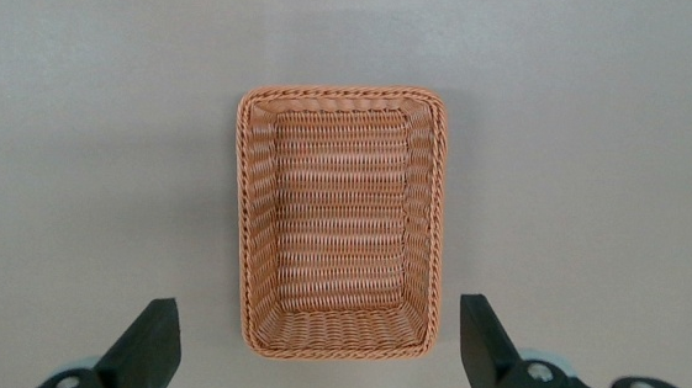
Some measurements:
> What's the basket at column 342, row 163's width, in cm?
around 24.1 cm
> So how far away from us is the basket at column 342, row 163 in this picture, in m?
around 0.615 m
